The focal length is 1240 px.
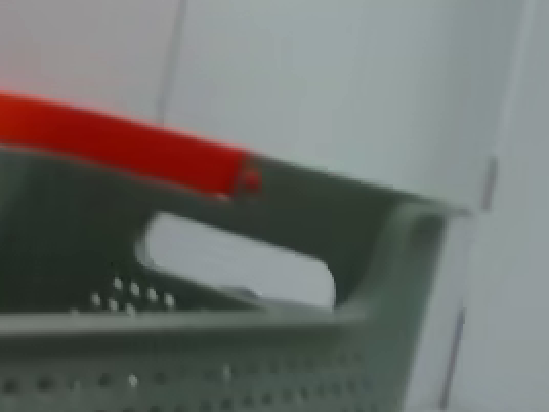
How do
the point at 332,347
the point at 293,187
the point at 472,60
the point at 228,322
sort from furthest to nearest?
the point at 472,60, the point at 293,187, the point at 332,347, the point at 228,322

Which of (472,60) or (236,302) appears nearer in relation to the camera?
(236,302)

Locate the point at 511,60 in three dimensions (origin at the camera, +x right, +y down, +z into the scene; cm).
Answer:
(18.4, -11.4, 96.7)

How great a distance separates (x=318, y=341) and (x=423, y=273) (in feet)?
0.209

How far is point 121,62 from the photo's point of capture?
0.657 metres

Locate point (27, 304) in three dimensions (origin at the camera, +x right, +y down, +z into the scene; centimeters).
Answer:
(-11.9, 4.7, 60.5)

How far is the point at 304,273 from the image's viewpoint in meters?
0.850

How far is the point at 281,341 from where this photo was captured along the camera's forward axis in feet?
1.240

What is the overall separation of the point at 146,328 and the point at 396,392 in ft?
0.516

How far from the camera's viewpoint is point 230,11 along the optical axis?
711 mm

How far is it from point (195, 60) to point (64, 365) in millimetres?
408

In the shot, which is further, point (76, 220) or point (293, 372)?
point (76, 220)

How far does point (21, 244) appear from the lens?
0.606m

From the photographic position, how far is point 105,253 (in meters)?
0.593

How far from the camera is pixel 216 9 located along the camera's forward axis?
702 mm

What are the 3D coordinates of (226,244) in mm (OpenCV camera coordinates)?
(-30, 25, 787)

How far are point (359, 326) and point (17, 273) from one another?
9.71 inches

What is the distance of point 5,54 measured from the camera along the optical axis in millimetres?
600

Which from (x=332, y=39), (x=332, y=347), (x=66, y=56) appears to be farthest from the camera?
(x=332, y=39)

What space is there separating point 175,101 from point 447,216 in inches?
11.23

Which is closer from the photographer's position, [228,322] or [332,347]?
[228,322]

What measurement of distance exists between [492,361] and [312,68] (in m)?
0.332

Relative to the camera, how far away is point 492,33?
937mm
